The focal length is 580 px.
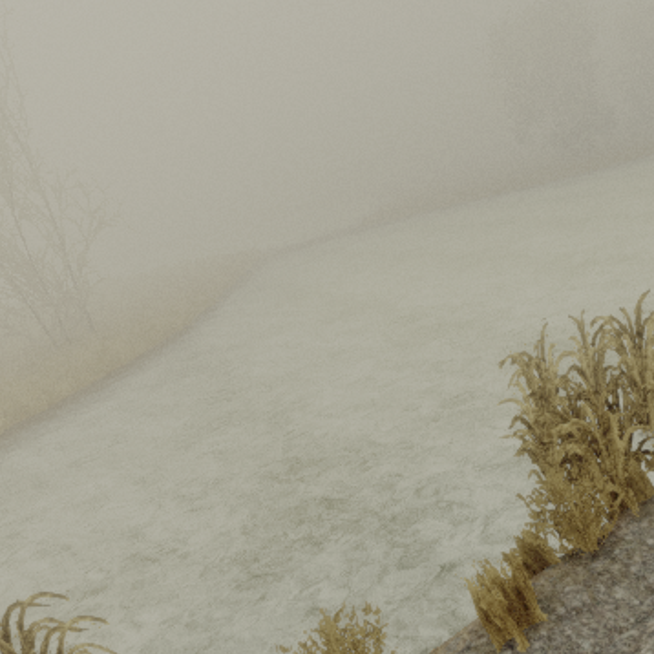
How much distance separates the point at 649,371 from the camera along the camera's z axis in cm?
657

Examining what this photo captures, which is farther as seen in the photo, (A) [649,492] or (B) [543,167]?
(B) [543,167]

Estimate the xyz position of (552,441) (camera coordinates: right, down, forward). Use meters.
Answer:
(2.70, 1.36, 6.61)

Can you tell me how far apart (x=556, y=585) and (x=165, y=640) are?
4.37 m

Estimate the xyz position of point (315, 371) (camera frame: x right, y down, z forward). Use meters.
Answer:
(-0.17, 1.05, 13.90)

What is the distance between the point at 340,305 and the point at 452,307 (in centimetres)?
510

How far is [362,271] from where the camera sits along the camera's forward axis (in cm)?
2554

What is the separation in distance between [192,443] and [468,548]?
6.94 m

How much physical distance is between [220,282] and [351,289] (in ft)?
33.5

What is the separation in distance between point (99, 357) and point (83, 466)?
26.2 feet

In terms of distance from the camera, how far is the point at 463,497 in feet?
23.7

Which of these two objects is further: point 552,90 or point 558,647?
point 552,90

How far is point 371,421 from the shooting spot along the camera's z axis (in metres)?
10.3

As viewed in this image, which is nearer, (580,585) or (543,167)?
(580,585)

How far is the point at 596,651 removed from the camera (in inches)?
145

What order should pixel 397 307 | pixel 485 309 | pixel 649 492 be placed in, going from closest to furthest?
1. pixel 649 492
2. pixel 485 309
3. pixel 397 307

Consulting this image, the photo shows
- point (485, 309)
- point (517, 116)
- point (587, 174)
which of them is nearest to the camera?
point (485, 309)

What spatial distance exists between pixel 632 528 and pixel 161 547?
6326 millimetres

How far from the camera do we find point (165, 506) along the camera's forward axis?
31.7 feet

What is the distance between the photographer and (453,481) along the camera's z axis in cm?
764

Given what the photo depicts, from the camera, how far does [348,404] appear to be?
11354 mm
